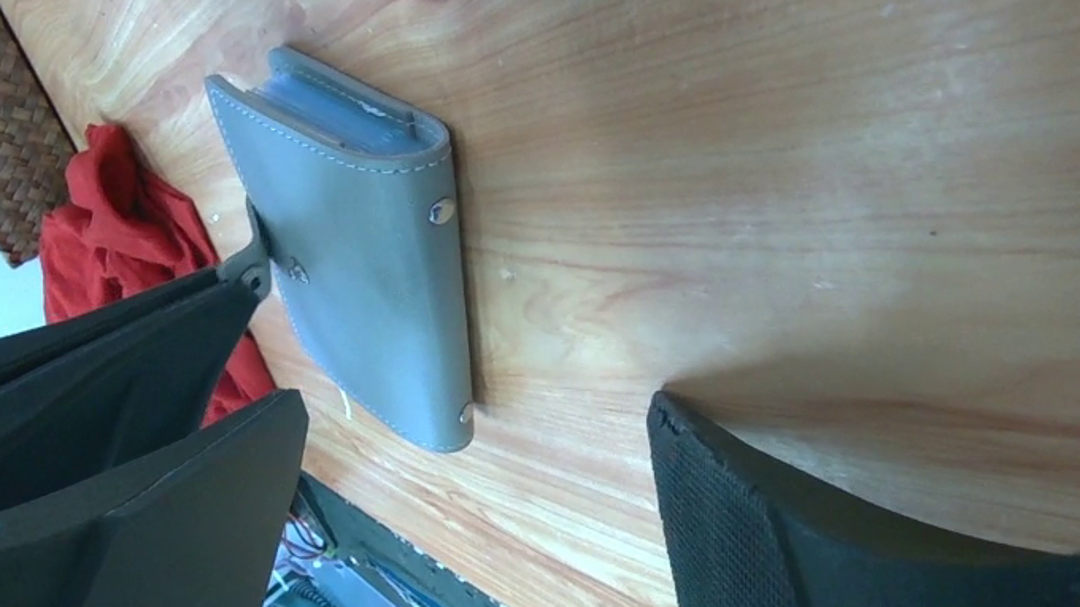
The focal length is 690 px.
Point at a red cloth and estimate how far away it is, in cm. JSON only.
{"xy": [123, 237], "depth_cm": 36.6}
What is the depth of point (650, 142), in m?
0.112
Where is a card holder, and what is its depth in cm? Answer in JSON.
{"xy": [342, 156], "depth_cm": 14.8}
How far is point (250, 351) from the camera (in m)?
0.406
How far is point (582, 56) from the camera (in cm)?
11.3
